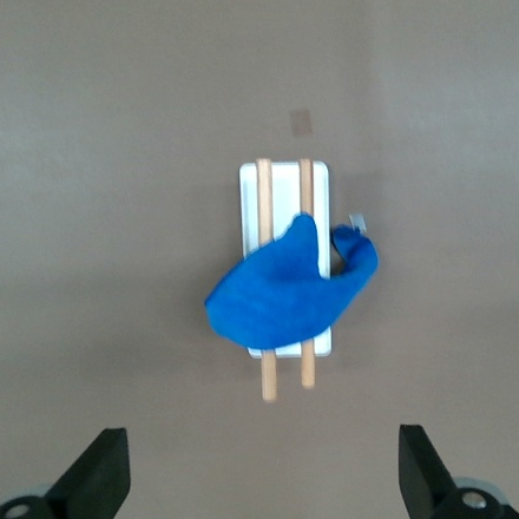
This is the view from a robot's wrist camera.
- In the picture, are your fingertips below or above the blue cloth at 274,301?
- In the picture, the fingertips are below the blue cloth at 274,301.
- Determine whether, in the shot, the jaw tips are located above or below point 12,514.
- The jaw tips appear above point 12,514 in the shot.
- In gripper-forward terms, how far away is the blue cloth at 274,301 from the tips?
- 10.3 inches more.
